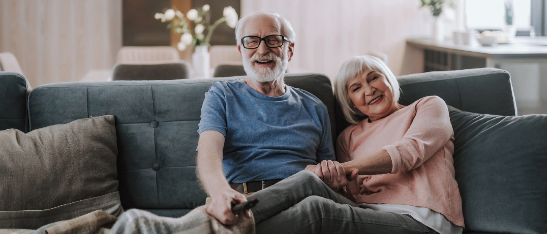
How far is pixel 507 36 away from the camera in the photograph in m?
3.62

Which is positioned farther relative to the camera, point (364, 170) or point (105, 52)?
point (105, 52)

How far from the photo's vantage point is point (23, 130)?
156 centimetres

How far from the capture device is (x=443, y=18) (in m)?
4.65

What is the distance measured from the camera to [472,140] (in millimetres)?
1494

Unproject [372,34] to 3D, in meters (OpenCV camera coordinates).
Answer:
(1.13, -0.94, 4.78)

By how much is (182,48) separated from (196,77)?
0.29 m

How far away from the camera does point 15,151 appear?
52.1 inches

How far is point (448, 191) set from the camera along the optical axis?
1373mm

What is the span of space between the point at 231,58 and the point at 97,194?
7.88ft

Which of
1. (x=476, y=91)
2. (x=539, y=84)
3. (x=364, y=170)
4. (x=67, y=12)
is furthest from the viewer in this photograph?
(x=67, y=12)

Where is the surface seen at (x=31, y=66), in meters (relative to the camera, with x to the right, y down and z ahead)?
(-2.55, -0.53, 4.40)

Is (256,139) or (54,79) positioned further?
(54,79)

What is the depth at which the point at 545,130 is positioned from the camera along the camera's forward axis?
4.59 feet

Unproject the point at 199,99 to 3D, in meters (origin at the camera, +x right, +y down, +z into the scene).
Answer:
(-0.29, -0.07, 1.62)

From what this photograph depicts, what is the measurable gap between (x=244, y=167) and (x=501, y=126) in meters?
0.92

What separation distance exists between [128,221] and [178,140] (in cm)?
63

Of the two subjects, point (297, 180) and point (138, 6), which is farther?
point (138, 6)

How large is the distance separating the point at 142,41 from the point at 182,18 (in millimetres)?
1469

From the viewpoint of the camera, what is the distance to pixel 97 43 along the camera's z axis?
443 centimetres

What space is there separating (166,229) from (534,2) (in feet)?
14.4

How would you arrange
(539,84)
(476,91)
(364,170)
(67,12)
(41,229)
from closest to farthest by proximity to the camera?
(41,229) → (364,170) → (476,91) → (539,84) → (67,12)

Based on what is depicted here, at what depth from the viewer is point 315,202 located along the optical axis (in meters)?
1.18
